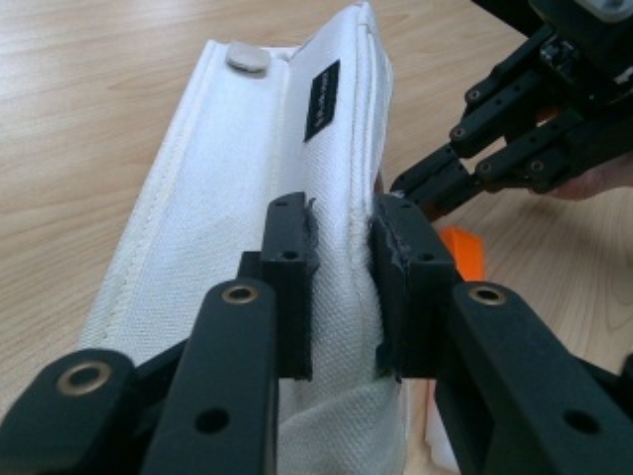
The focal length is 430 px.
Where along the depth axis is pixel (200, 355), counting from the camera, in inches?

2.4in, roughly.

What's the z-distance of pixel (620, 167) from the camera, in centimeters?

The camera is 19.8cm from pixel (620, 167).

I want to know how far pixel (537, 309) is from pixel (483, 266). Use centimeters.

~4.4cm

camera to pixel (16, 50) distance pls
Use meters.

Roughly 0.235m from the viewpoint.

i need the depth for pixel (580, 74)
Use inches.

The camera is 7.4in from pixel (580, 74).

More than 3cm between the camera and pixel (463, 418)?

Yes.

